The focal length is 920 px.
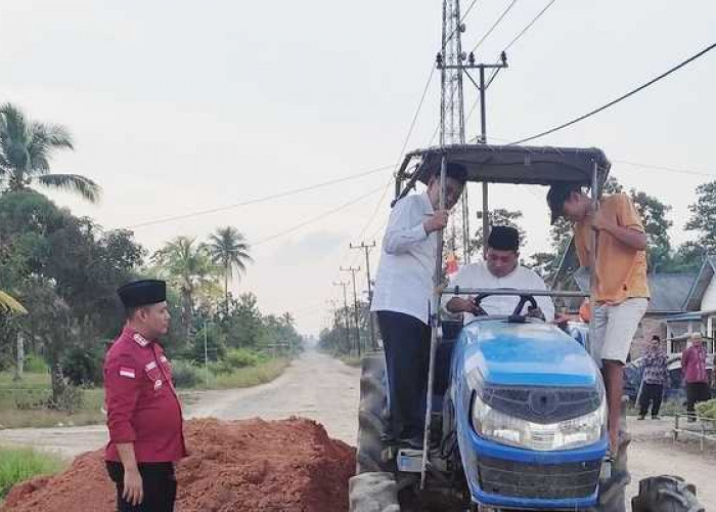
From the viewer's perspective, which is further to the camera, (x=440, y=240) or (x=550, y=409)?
(x=440, y=240)

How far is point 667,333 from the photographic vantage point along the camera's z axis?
37.3 m

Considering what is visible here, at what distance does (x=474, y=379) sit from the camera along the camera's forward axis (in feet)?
13.5

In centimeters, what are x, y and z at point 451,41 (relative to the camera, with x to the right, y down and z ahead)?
(310, -709, 3034)

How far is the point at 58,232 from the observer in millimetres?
27312

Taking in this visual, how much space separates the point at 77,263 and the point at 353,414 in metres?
10.6

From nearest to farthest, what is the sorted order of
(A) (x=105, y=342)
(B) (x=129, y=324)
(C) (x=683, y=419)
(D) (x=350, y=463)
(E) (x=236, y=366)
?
(B) (x=129, y=324)
(D) (x=350, y=463)
(C) (x=683, y=419)
(A) (x=105, y=342)
(E) (x=236, y=366)

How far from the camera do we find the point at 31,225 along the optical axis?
27625mm

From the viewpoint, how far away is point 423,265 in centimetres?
517

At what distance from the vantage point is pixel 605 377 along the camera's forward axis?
16.9 feet

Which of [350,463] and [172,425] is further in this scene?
[350,463]

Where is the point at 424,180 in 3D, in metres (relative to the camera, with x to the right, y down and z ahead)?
(0.42, -0.47, 5.76)

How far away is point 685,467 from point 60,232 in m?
20.5

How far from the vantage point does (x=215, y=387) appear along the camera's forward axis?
1501 inches

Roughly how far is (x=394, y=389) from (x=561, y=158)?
5.42 feet

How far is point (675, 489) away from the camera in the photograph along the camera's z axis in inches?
193

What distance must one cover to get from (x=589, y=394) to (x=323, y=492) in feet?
9.75

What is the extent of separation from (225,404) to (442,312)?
2209cm

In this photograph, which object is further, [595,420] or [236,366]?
[236,366]

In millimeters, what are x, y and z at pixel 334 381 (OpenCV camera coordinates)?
(-1066, 5802, 42438)

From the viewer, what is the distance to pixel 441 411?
5.14m

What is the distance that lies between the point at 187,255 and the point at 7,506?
5404 centimetres

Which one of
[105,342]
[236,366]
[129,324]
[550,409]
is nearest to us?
[550,409]
